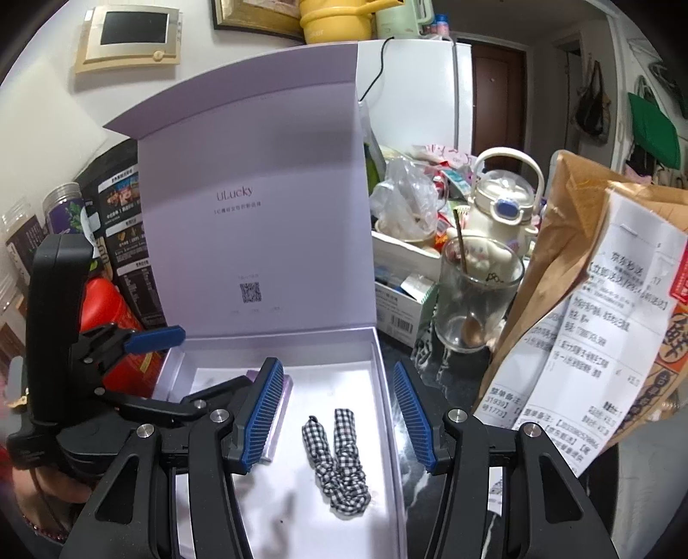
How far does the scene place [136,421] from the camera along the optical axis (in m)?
0.094

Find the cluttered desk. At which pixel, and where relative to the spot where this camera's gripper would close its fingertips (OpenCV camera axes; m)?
(430, 370), offset (0.098, 0.046, 0.136)

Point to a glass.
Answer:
[473, 301]

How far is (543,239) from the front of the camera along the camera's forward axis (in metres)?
0.136

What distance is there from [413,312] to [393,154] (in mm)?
581

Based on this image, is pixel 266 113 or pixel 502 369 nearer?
pixel 502 369

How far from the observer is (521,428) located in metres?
0.065

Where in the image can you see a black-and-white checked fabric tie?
(338, 460)

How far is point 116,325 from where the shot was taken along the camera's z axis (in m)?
0.158

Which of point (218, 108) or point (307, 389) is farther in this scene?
point (307, 389)

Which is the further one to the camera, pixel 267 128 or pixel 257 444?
pixel 267 128

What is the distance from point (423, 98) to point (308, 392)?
802 mm

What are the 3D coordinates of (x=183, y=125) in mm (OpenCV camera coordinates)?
(-145, -157, 178)

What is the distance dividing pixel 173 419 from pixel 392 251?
23.5 centimetres

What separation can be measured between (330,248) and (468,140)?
0.718 m

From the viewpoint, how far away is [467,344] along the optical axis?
26.7 centimetres

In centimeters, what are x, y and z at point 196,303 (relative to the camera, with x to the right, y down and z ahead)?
(-14.2, 1.0, 23.6)

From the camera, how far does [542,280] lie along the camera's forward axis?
0.128 metres

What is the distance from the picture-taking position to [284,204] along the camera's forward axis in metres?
0.206

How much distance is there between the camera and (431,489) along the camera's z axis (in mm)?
171
